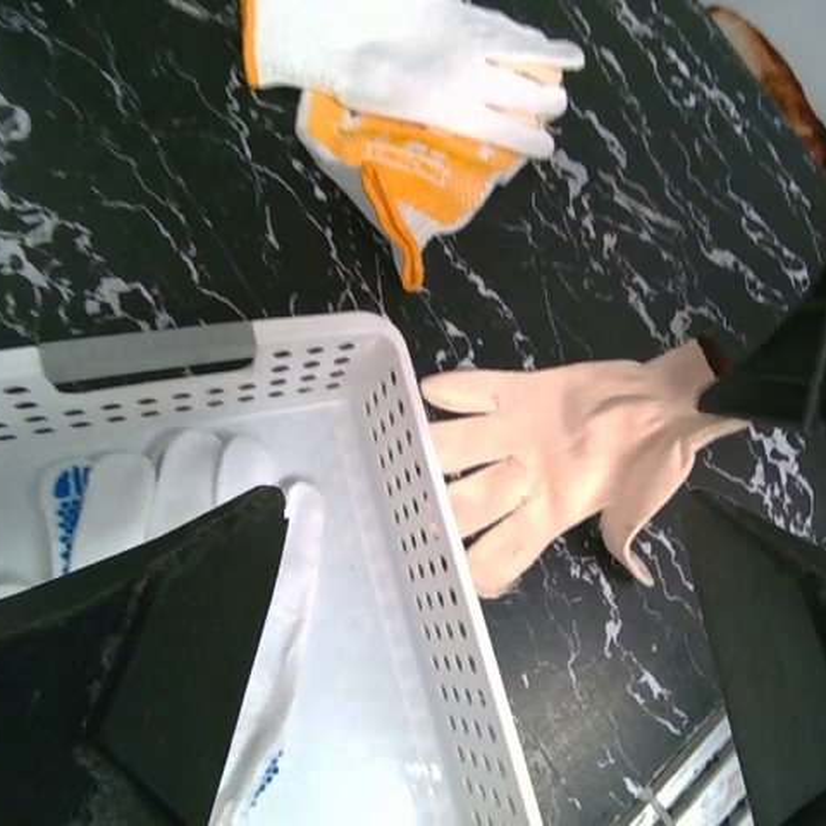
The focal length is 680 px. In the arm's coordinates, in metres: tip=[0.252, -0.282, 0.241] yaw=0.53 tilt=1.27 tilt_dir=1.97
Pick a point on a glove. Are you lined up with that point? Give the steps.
Glove: pixel (573, 443)
Spot straight below the gripper: (315, 603)
Offset right in the picture ≈ 0.147 m
Offset up in the picture ≈ 0.104 m
Picture right, in the arm's axes = (cos(yaw), sin(yaw)) = (cos(0.53), sin(0.53)) = (0.863, 0.506)
Picture up, in the arm's axes = (-sin(yaw), cos(yaw)) = (-0.506, 0.863)
Move = offset right × picture right + offset up × picture up = 0.147 × (0.863, 0.506) + 0.104 × (-0.506, 0.863) = (0.074, 0.164) m
Target = tip + move = (0.252, -0.282) + (0.074, 0.164) = (0.326, -0.118) m
Distance to move = √(0.074² + 0.164²) = 0.180 m
Lined up (within 0.02 m)? 0.180 ≥ 0.02, so no
